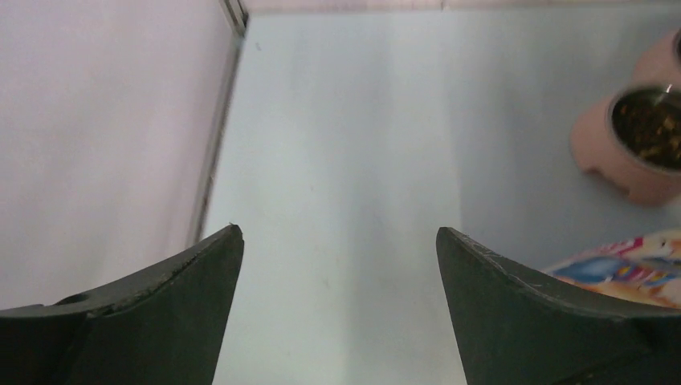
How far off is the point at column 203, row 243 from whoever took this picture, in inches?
4.8 in
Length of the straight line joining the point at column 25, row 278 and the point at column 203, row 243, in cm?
26.7 cm
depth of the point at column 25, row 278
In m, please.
0.279 m
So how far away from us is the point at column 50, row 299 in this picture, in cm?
30.2 cm
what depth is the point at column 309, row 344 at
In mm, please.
407 mm
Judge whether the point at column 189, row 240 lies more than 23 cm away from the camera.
yes
